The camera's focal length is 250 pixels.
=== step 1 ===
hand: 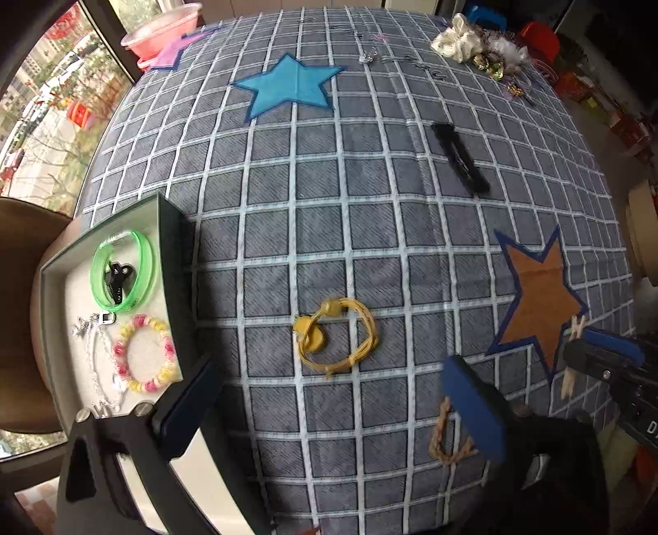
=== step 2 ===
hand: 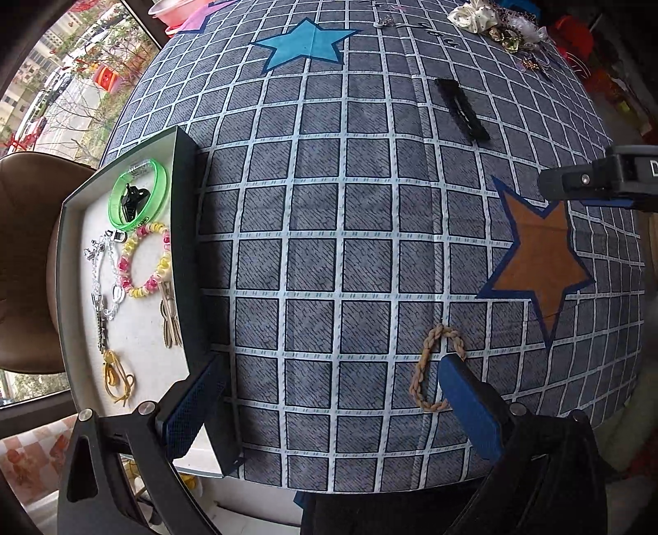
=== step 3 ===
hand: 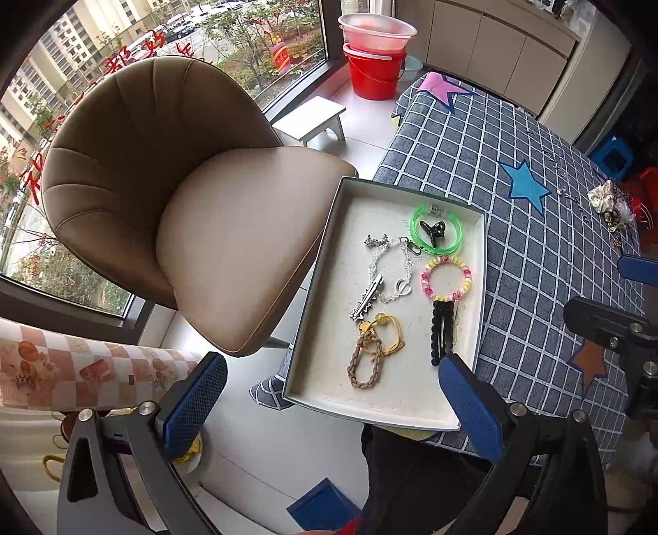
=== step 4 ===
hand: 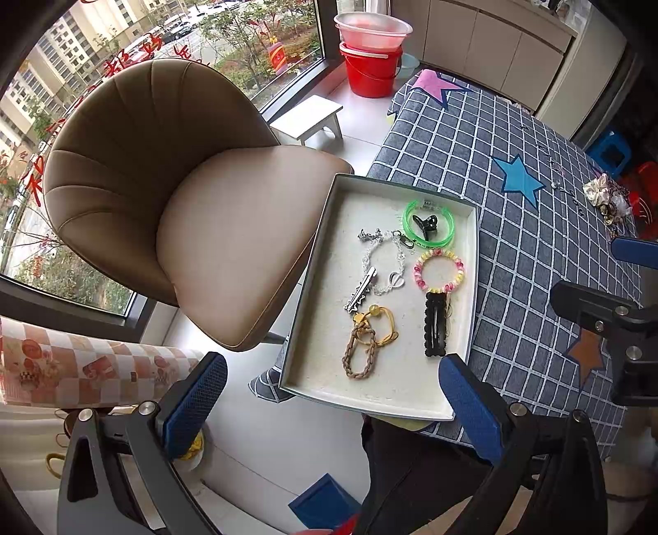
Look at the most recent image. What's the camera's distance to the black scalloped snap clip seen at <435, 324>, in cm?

around 29.6 centimetres

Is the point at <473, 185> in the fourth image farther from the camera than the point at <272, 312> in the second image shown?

yes

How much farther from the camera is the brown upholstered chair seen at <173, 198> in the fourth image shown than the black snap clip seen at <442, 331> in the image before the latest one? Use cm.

26.8 centimetres

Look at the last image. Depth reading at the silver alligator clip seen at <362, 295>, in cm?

around 31.5 centimetres

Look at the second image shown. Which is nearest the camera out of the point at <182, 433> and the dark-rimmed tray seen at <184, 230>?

the point at <182, 433>

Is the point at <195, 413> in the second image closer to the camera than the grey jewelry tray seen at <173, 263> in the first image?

yes

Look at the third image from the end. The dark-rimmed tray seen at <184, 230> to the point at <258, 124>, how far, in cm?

around 11.3 centimetres

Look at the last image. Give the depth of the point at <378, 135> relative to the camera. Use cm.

around 110.8 centimetres

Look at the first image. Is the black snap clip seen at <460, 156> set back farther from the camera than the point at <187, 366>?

yes

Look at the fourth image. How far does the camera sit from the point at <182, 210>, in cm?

around 53.8 centimetres

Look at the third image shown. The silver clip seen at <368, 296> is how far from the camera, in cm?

around 30.3 centimetres

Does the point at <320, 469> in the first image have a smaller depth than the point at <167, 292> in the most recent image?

yes

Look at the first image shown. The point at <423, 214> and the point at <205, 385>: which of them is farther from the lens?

the point at <423, 214>

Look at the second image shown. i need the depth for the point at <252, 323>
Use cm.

around 17.8 centimetres

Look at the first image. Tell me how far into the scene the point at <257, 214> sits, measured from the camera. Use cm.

around 18.3 centimetres

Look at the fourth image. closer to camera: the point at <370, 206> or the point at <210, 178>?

the point at <370, 206>

